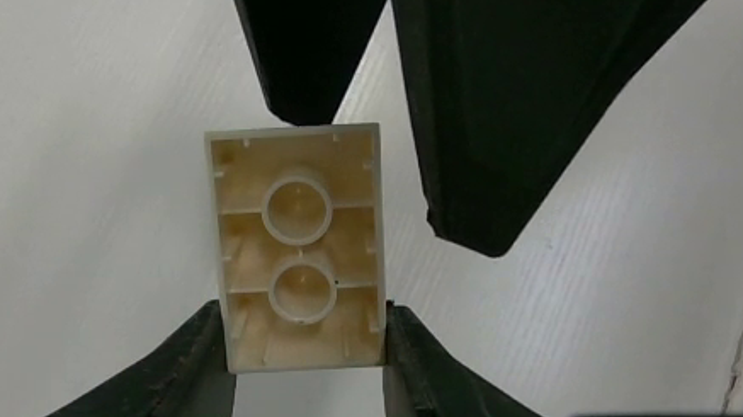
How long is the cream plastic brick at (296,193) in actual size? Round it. About 2 inches.
